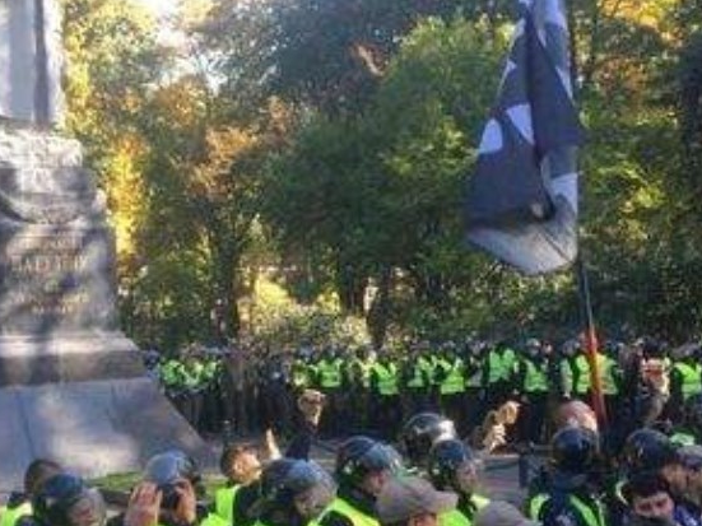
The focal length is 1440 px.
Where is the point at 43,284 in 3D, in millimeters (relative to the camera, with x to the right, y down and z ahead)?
(-3166, 223, 14799)

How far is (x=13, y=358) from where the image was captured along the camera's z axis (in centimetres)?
1419

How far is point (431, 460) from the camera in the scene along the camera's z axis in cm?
611

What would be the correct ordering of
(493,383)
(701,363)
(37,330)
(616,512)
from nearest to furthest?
(616,512) < (37,330) < (701,363) < (493,383)

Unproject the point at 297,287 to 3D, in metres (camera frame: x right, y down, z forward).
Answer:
(-1.64, 0.74, 44.12)

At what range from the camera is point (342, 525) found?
5851 millimetres

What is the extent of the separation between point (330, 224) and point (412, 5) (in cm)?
732

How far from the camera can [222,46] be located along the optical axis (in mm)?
48527

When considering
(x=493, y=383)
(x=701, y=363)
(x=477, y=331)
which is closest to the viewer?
(x=701, y=363)

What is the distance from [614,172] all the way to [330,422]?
34.5 ft

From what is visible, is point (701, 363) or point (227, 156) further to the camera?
point (227, 156)

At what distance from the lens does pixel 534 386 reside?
22.2 metres

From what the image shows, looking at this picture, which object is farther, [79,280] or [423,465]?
[79,280]

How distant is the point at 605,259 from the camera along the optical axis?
29.6 metres

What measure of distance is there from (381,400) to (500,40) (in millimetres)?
14243

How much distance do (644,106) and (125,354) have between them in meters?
23.7

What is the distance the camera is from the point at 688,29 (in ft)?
112

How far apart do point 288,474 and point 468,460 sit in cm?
89

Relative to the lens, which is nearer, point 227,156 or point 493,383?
point 493,383

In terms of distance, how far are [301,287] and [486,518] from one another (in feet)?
128

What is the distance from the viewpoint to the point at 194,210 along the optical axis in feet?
145

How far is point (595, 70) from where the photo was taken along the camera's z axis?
39.2 meters

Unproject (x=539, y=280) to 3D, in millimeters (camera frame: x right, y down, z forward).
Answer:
(4066, 386, 31280)
